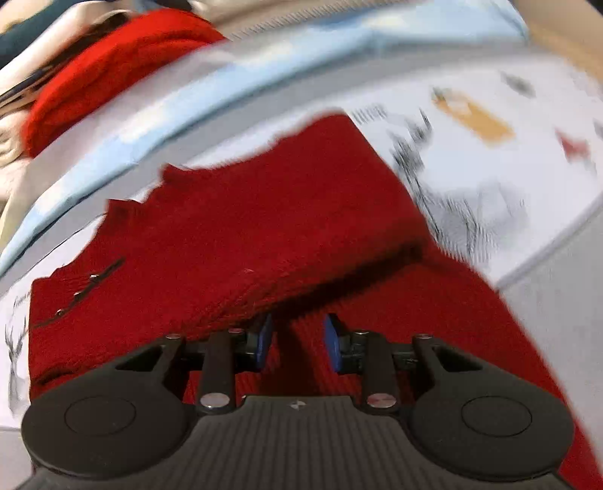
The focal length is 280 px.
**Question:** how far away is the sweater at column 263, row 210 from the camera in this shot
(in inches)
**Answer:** 8.2

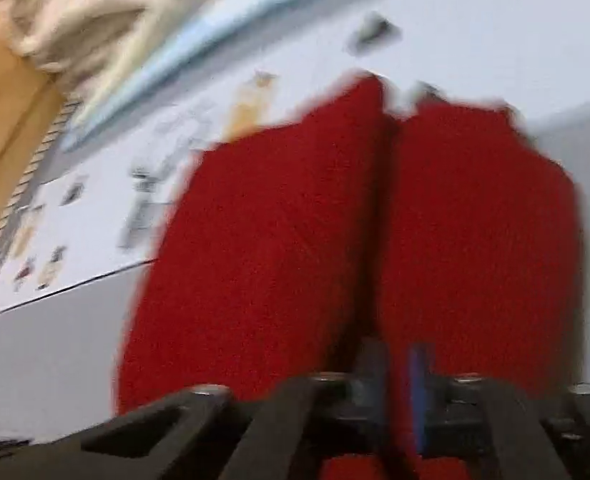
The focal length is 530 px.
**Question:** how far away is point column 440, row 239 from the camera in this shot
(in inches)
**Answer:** 9.7

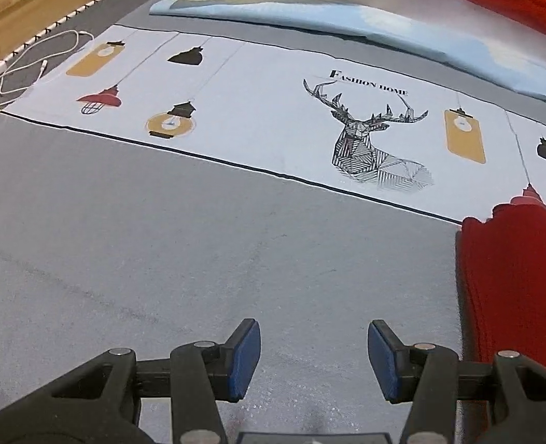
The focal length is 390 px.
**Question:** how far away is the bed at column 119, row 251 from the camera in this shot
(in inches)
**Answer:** 13.6

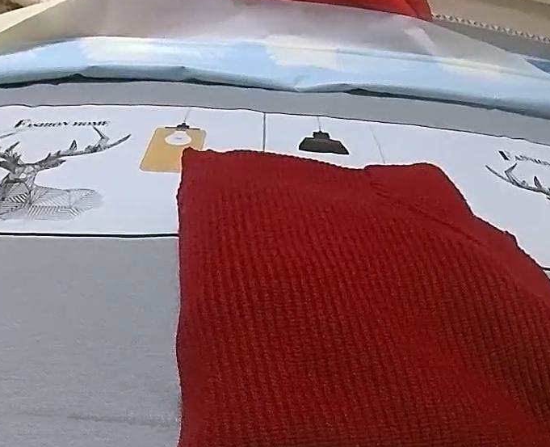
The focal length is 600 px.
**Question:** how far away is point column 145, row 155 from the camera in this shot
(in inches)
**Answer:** 25.3

